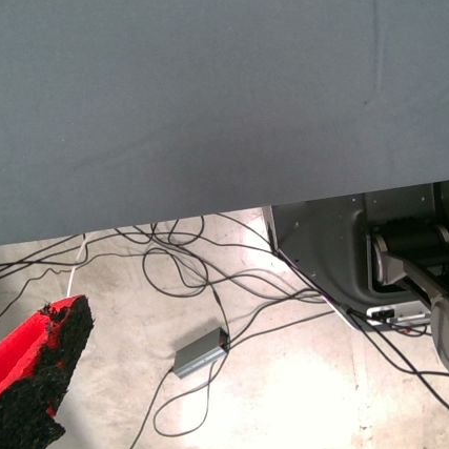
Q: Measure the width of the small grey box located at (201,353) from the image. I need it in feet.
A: 0.3
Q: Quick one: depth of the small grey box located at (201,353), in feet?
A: 4.5
